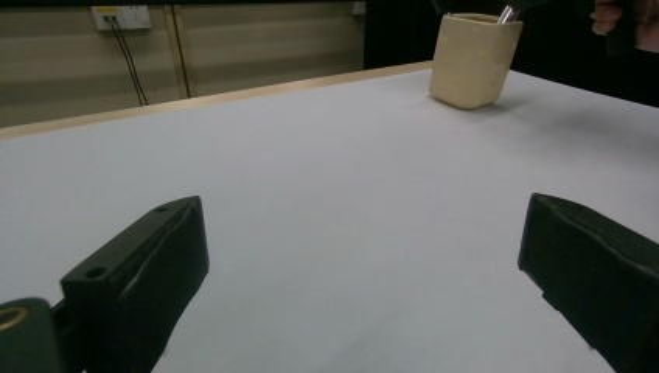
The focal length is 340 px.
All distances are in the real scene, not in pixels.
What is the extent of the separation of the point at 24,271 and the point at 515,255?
0.314 meters

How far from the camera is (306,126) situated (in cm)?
38.8

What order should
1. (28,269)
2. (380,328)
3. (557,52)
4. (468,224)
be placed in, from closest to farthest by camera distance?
(380,328) < (28,269) < (468,224) < (557,52)

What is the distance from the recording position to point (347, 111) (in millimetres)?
436

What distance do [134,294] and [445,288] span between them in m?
0.183

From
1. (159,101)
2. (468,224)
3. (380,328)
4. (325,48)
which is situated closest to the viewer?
(380,328)

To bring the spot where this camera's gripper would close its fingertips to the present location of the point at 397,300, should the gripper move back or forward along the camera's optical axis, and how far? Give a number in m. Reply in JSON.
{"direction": "forward", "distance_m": 0.082}

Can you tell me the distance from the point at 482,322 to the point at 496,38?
350 millimetres

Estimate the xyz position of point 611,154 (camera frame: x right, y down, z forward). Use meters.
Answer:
(0.308, -0.035, 0.366)

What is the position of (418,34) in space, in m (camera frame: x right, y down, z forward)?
(0.378, -0.647, 1.429)

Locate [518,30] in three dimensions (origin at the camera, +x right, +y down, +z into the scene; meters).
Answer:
(0.235, -0.196, 0.418)

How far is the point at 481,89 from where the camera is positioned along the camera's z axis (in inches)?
17.20

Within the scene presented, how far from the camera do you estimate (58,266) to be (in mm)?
206

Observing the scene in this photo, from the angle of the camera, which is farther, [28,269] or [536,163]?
[536,163]

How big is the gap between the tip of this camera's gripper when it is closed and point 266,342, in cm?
10.1

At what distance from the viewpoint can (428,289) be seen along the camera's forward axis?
0.667ft

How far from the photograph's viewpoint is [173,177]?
0.951 feet

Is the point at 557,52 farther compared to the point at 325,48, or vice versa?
the point at 325,48

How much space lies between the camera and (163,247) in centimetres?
7.1

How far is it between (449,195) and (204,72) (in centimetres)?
143.2

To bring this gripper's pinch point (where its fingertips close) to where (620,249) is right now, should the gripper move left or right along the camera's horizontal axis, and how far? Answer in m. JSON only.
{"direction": "right", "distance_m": 0.047}

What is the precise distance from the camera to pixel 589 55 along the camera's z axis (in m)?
0.879

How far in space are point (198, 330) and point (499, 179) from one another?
0.277 metres

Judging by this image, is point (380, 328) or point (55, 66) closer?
point (380, 328)

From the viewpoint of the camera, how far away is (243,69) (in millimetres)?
1559

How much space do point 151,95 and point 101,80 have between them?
0.579 ft

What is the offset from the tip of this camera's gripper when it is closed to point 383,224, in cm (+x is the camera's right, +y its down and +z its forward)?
(3.0, 2.1, 13.8)
